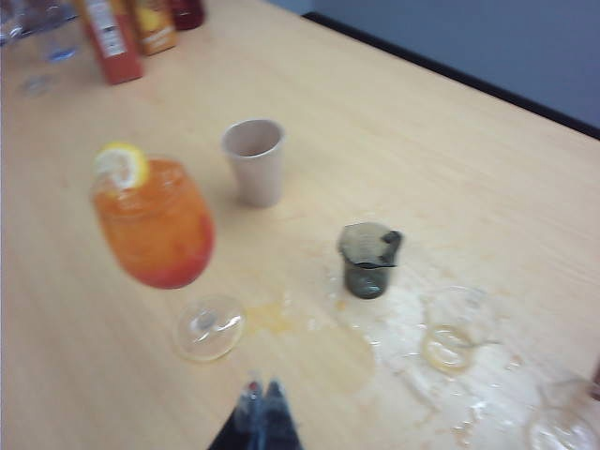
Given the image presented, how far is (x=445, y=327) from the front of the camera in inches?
16.64

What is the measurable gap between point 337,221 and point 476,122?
11.23 inches

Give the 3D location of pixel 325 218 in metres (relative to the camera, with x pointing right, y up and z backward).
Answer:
(0.026, 0.006, -0.534)

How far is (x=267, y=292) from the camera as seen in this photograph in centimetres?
46.7

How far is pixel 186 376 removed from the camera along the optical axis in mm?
411

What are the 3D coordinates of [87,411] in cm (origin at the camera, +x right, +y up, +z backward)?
(-20.2, -17.4, -39.7)

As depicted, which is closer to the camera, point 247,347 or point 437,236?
point 247,347

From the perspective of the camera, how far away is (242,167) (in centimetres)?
49.5

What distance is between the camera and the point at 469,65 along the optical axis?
6.255 feet

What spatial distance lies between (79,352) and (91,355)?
0.015 meters

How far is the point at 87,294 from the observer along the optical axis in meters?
0.485

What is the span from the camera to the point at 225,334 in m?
0.436

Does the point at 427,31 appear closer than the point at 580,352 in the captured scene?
No

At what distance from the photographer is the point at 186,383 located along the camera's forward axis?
1.334 feet

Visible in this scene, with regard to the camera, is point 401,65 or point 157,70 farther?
point 157,70

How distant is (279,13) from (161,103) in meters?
0.387

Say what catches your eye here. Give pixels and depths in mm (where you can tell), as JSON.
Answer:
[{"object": "grey beaker", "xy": [367, 258]}, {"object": "goblet", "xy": [155, 226], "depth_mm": 284}]

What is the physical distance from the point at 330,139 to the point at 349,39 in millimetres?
320
